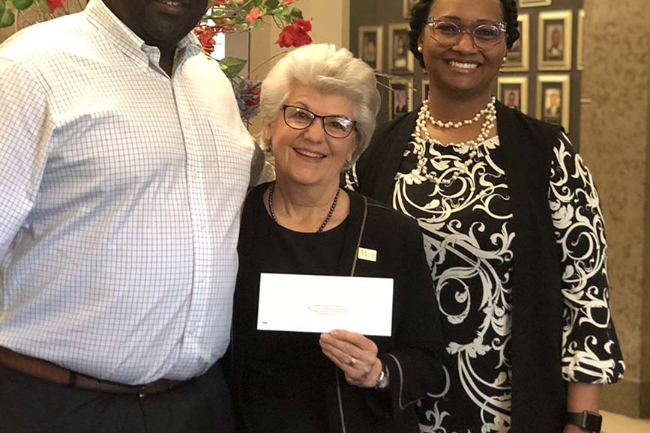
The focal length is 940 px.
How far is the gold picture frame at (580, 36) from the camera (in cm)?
598.0
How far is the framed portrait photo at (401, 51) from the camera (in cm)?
690.2
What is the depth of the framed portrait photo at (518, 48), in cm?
624.6
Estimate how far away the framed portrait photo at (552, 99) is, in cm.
609.8
